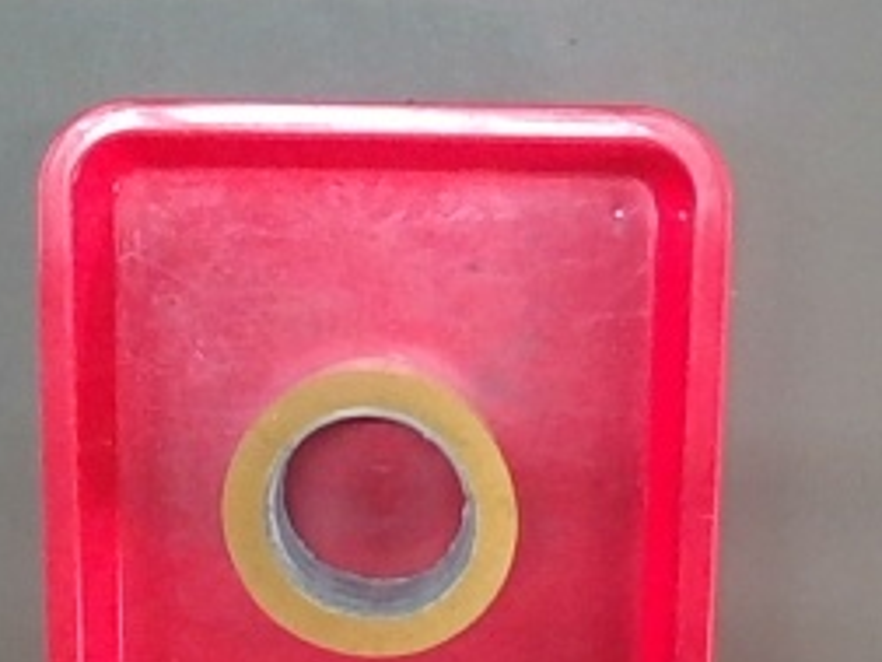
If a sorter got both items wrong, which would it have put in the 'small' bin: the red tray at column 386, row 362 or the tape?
the red tray
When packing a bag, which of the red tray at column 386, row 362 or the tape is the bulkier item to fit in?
the red tray
